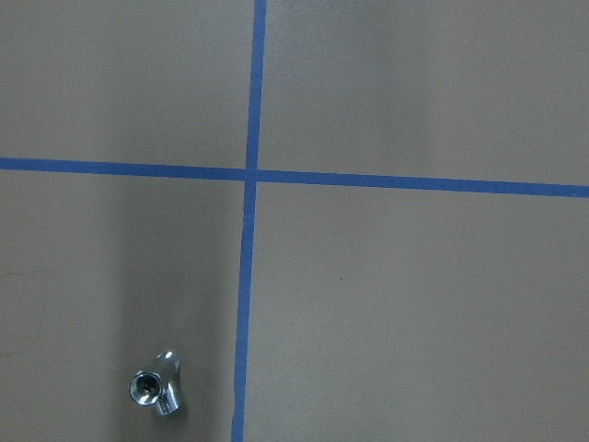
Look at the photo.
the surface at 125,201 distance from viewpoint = 36 cm.
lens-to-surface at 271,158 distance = 36 cm.
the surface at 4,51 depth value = 36 cm.
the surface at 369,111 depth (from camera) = 37 cm.
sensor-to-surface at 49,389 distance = 36 cm.
